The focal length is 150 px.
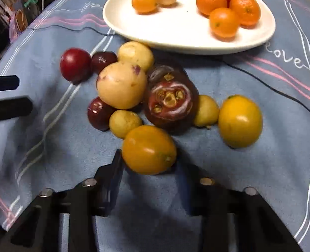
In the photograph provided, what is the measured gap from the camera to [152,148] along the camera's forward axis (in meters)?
0.097

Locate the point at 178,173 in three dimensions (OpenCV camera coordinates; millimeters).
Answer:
(16, 32, 98)

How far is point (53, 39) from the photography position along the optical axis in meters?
0.217

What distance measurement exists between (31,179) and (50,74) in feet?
0.495

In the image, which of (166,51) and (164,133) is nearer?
(164,133)

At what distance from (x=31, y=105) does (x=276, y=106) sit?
0.773 ft

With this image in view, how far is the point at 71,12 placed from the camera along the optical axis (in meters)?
0.249

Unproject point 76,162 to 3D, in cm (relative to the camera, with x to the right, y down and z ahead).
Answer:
(-7.7, 3.7, 13.6)

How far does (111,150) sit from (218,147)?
9.5cm

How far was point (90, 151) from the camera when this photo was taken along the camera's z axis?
13.8 centimetres

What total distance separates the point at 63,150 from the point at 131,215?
0.096m

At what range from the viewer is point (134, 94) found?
0.114 meters

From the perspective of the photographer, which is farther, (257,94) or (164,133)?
(257,94)

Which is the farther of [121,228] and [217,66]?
[217,66]

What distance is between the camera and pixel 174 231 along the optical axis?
0.104m

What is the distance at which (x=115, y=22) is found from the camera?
6.40 inches

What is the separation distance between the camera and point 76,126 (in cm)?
14.9
